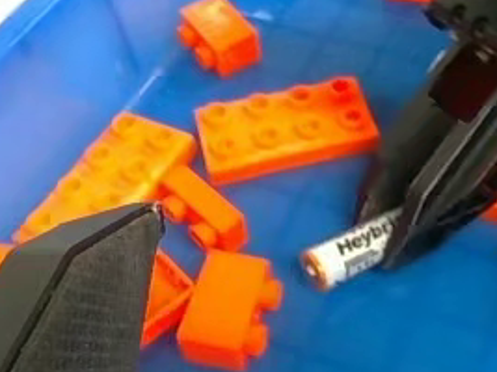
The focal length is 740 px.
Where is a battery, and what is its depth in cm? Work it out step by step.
Pixel: (350, 253)
Edges: (308, 274), (390, 235)
Size in the image = √((390 - 308)² + (274 - 235)²) = 91 px
Actual size ≈ 2.8 cm
Depth = focal length · actual size / size in the image = 740 · 2.8 / 91 = 22.8 cm
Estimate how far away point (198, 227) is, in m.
0.228
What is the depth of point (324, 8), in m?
0.312
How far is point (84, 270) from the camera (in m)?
0.076
